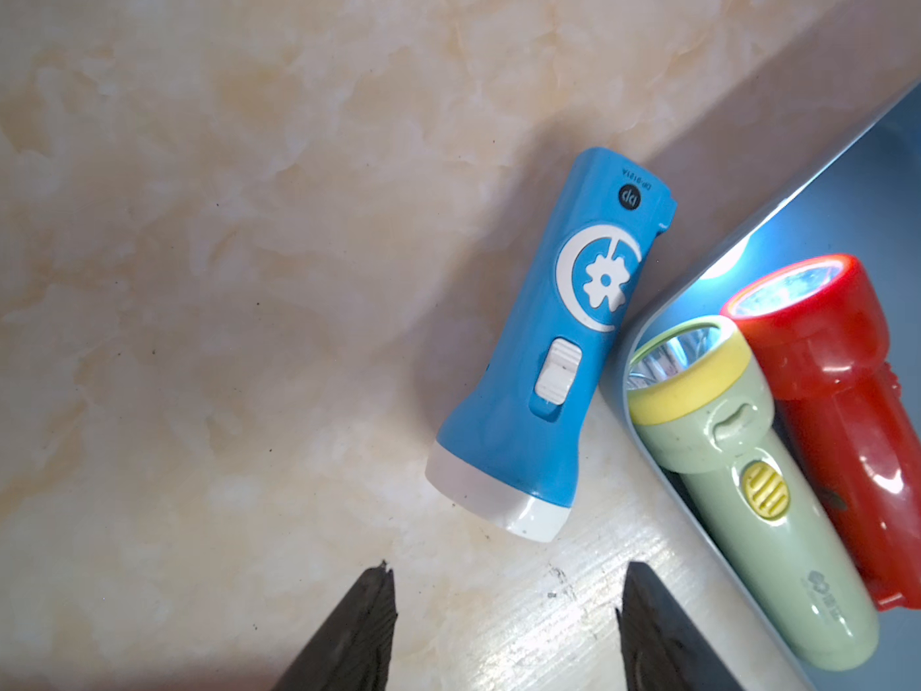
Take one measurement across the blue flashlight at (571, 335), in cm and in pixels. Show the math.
Real size ≈ 11.2 cm
Edges: (481, 516), (652, 175)
Apparent size = √((652 - 481)² + (516 - 175)²) = 381 px
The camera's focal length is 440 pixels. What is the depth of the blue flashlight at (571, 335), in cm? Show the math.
Distance from the camera = focal length × real size / apparent size = 440 × 11.2 / 381 = 12.9 cm
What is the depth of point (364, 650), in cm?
8.0
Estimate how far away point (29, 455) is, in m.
0.15
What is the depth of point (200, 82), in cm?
15.0
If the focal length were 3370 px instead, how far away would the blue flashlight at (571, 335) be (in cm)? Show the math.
Distance from the camera = focal length × real size / apparent size = 3370 × 11.2 / 381 = 99.1 cm
